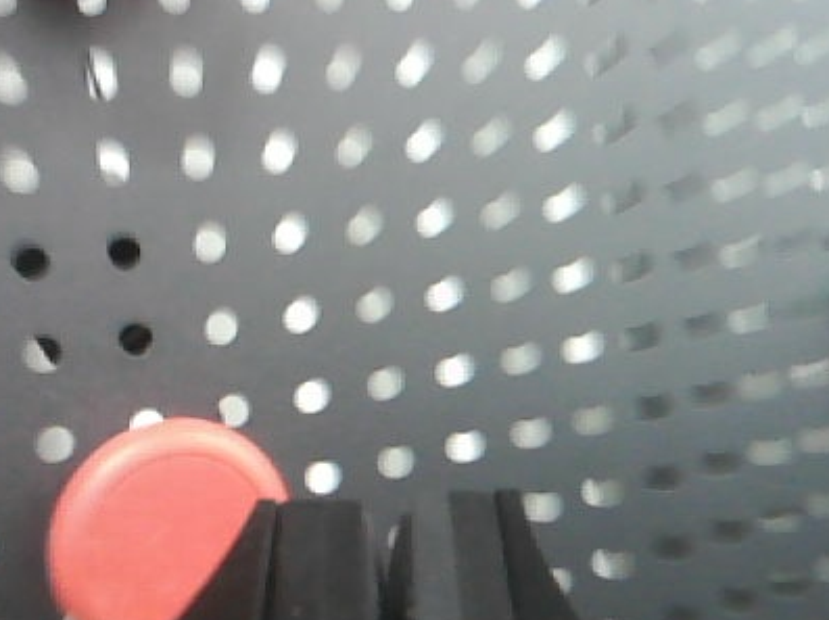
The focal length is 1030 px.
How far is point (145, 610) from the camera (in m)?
0.170
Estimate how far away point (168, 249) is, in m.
0.193
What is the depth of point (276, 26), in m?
0.202
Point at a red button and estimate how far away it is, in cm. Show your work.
Pixel: (153, 506)
Edges: (67, 611), (229, 431)
Size in pixels = sqrt((229 - 67)^2 + (611 - 431)^2) = 242 px
True size: about 3.8 cm
Depth = focal length * true size / size in pixels = 1030 * 3.8 / 242 = 16.2 cm
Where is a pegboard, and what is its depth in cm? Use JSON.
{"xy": [498, 165], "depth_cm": 22.1}
